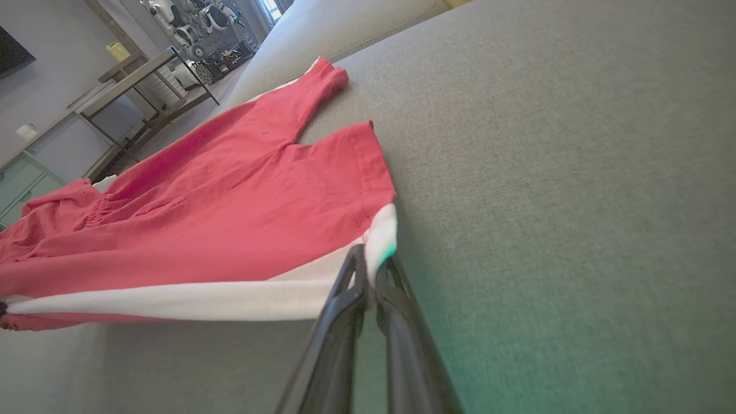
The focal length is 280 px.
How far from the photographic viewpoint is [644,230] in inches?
4.58

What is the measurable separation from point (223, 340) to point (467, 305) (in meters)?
0.153

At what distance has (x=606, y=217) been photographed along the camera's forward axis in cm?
12.5

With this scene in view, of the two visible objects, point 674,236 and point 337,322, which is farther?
point 674,236

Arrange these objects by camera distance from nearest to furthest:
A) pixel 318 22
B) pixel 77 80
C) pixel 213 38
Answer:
pixel 318 22 < pixel 77 80 < pixel 213 38

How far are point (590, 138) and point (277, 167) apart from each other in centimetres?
21.3

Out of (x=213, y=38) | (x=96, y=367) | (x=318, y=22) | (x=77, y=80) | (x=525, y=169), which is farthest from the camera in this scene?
(x=213, y=38)

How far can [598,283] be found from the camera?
115mm

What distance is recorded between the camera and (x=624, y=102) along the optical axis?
5.99 inches

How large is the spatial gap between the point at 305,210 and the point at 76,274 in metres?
0.166

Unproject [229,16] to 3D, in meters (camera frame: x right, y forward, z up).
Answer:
(-1.394, 2.772, 2.150)

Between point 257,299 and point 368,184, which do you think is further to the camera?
point 368,184

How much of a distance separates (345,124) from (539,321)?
208 mm

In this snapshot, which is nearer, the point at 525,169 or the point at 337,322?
the point at 337,322

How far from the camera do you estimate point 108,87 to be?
221.5 centimetres

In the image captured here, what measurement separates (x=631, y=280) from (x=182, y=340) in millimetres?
258

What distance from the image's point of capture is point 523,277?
12.8cm

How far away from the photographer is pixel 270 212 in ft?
0.641

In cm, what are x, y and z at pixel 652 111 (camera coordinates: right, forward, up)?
(15.0, 14.2, 6.2)

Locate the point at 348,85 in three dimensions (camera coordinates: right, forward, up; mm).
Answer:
(-21, 300, 154)

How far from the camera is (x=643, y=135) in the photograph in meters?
0.137

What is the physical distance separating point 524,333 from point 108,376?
29.4cm

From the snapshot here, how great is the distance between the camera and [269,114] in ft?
1.025
